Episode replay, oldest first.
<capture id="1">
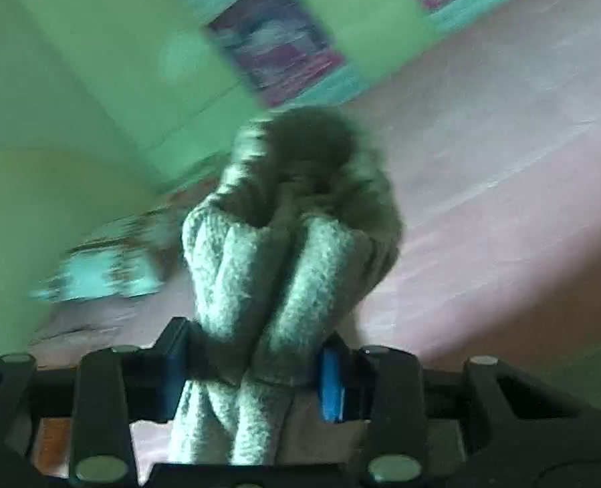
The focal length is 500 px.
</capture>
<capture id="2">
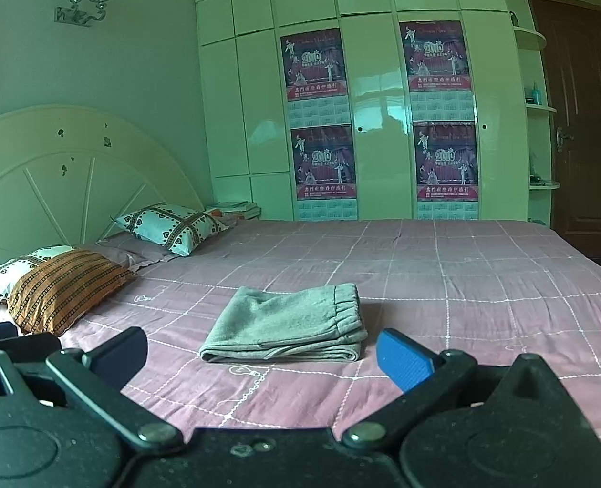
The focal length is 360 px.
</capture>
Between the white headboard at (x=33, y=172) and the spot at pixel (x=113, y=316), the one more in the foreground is the spot at pixel (x=113, y=316).
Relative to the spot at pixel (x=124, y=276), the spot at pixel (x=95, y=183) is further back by 0.40 m.
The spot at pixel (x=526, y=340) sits 0.55 m from the camera.
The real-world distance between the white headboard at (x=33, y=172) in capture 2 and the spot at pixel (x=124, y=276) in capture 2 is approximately 0.63 m.
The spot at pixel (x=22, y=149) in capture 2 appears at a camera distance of 1.03 m.
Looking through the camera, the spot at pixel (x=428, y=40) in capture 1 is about 1.77 m away.
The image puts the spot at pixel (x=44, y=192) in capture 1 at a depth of 1.54 m.
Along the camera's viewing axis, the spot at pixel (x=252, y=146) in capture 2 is 2.28 m out.
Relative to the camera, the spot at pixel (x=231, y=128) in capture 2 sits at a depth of 2.28 m.
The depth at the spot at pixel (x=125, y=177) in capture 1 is 1.99 m.
